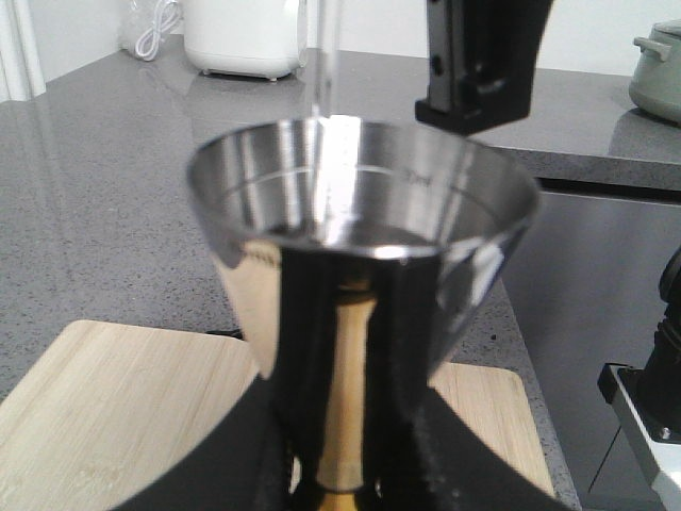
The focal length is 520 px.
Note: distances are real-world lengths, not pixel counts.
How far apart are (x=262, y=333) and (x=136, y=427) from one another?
0.234 meters

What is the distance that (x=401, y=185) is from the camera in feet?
0.340

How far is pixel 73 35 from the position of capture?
88.9cm

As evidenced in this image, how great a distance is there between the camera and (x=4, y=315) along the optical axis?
0.356 meters

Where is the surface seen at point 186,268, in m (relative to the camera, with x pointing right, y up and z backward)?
(-0.124, -0.028, -0.422)

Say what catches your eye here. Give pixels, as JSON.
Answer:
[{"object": "thin clear stream", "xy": [322, 63]}, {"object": "steel jigger", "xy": [362, 245]}]

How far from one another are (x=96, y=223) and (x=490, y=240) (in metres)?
0.475

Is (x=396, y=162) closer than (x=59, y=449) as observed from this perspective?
Yes

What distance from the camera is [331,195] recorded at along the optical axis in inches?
4.11

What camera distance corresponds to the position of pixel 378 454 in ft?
0.263

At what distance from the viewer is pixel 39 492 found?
232mm

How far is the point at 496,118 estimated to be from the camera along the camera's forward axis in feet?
0.406

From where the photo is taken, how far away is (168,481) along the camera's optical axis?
0.207 ft

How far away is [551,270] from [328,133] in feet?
2.624

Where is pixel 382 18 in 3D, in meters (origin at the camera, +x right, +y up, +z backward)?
(0.096, 0.499, -1.222)

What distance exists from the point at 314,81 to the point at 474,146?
3.077 feet

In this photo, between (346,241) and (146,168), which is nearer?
(346,241)

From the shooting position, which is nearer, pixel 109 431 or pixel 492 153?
pixel 492 153
